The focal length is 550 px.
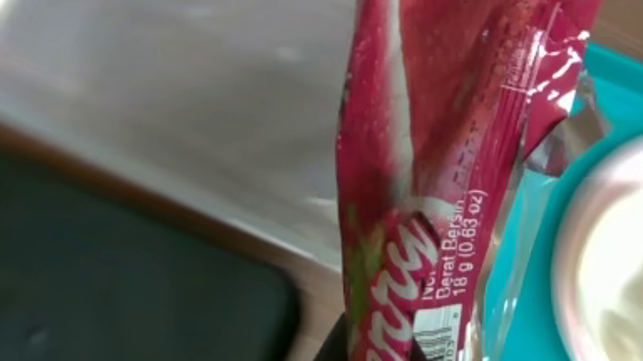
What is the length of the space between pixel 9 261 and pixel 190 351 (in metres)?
0.112

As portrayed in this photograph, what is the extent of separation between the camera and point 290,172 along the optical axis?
1.065ft

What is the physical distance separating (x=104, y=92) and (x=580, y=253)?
0.291m

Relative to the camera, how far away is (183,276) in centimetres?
32.3

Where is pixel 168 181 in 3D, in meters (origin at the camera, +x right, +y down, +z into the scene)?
(-0.087, 0.000, 0.324)

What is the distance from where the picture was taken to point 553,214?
32.5 centimetres

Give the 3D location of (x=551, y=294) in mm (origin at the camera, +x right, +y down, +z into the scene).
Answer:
(140, 70, 323)

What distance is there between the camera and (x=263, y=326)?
1.058 feet

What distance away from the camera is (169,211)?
1.062 ft

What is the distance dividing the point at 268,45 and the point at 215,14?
37 millimetres

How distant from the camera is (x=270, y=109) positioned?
1.068 feet

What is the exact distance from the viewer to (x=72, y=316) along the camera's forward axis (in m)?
0.322

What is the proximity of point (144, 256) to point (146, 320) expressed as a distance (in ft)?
0.116

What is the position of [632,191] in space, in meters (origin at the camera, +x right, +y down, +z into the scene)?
(0.186, 0.007, 0.310)

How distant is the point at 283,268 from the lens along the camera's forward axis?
1.067 feet

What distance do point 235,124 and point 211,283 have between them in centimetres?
9.2

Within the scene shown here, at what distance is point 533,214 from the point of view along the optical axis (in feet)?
1.064
